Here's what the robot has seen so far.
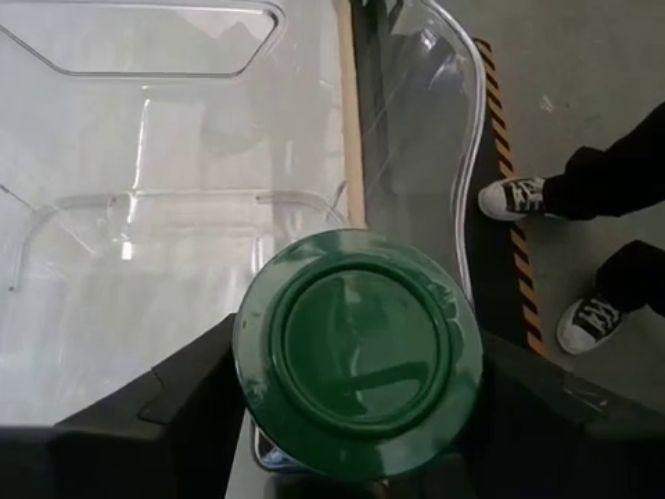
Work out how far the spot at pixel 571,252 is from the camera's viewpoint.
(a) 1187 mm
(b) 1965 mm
(a) 1187 mm

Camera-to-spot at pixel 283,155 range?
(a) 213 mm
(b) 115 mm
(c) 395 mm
(a) 213 mm

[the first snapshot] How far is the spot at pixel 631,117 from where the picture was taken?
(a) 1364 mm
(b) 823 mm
(a) 1364 mm

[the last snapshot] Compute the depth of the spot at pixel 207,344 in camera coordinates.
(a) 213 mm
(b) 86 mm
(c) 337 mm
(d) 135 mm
(b) 86 mm

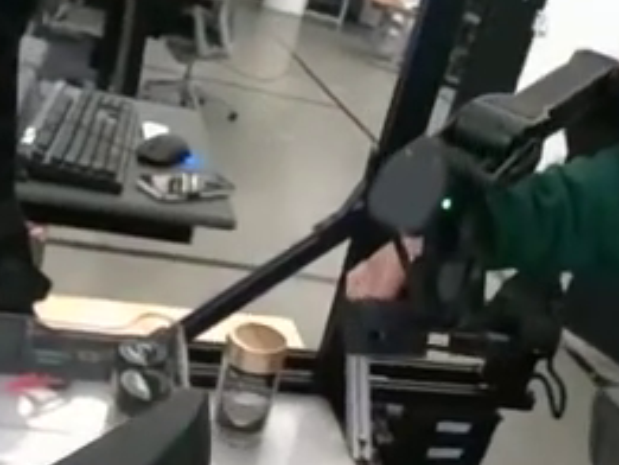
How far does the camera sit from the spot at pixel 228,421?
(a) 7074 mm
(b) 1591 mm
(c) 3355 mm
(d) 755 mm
(d) 755 mm

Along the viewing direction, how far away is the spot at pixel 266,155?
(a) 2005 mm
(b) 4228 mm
(b) 4228 mm

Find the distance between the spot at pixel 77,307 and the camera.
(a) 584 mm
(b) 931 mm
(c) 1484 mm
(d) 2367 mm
(b) 931 mm

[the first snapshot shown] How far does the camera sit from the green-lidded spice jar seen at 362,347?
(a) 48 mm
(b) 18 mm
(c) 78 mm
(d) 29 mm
(c) 78 mm

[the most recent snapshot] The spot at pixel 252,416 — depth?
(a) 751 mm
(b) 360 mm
(a) 751 mm

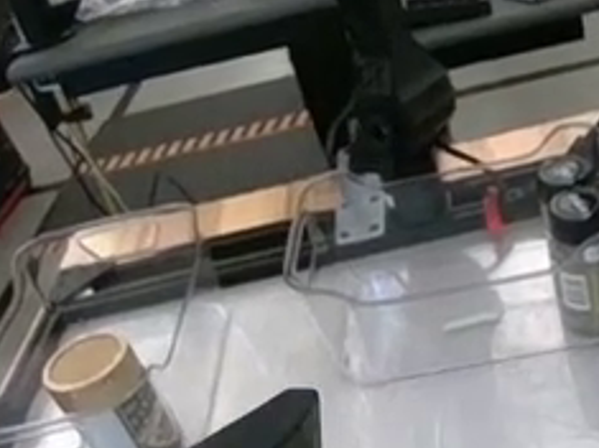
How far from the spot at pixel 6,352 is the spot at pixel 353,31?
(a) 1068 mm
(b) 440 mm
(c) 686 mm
(b) 440 mm

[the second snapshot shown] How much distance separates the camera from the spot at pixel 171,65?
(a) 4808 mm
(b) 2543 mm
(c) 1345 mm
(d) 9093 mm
(a) 4808 mm

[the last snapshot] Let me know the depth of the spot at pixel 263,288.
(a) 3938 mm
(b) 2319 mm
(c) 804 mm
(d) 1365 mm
(c) 804 mm

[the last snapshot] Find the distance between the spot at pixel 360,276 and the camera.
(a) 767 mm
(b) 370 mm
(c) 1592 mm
(a) 767 mm

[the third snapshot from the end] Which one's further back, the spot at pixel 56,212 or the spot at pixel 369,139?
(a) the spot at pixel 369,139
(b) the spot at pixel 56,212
(a) the spot at pixel 369,139

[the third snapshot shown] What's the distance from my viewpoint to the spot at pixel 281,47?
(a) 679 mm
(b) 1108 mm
(b) 1108 mm

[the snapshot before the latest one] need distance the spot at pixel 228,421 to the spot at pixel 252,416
25 mm

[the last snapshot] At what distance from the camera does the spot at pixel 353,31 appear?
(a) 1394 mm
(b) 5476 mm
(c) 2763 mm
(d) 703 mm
(d) 703 mm

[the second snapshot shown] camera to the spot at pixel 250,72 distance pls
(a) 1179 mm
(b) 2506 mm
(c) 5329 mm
(c) 5329 mm

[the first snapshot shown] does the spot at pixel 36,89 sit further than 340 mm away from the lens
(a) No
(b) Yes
(a) No

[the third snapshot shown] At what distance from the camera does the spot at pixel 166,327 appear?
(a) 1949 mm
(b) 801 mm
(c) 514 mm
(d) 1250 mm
(b) 801 mm

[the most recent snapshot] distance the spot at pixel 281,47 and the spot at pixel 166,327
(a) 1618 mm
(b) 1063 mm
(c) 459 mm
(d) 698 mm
(c) 459 mm

